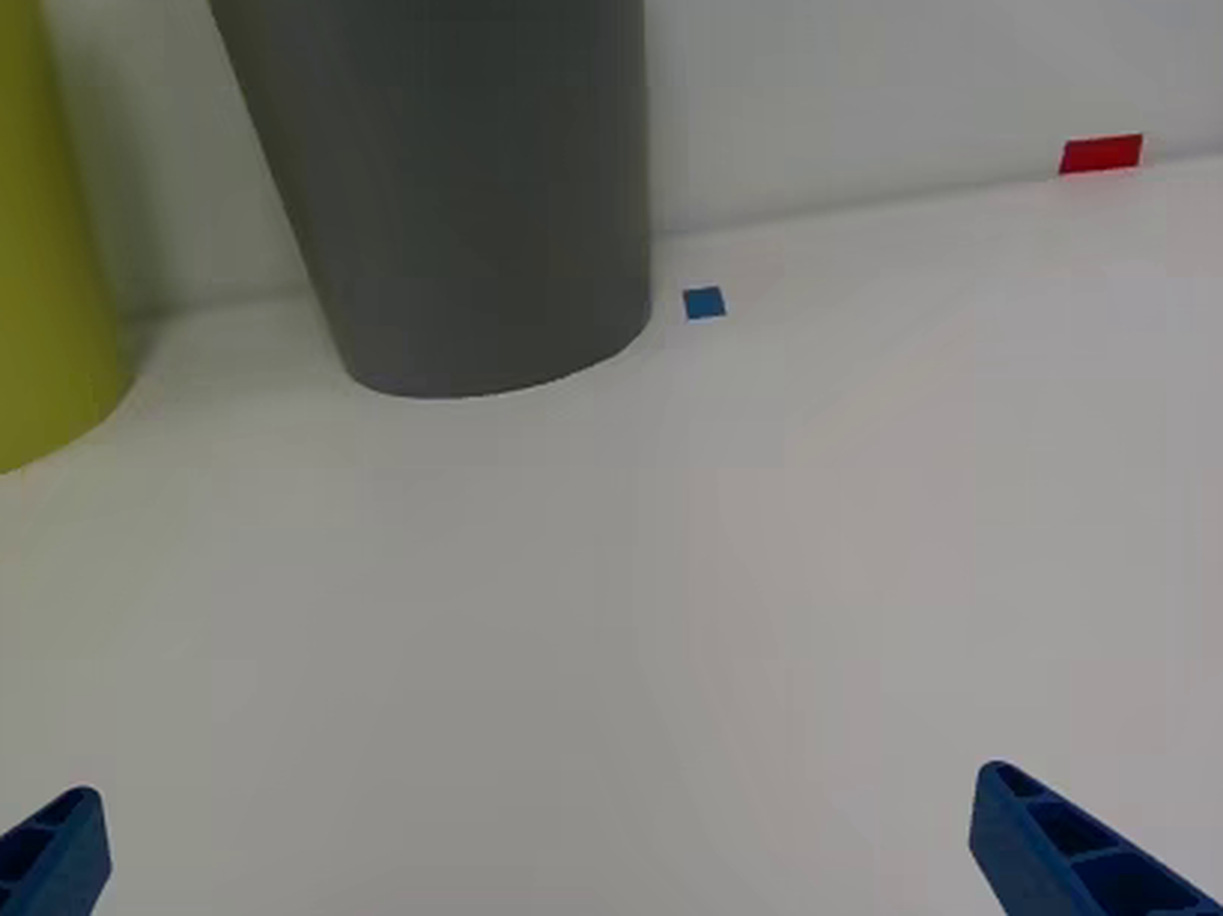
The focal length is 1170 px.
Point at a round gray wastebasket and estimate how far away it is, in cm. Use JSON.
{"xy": [442, 73], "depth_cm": 45.0}
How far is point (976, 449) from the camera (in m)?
0.423
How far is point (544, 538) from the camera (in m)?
0.415
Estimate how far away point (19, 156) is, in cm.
49.4
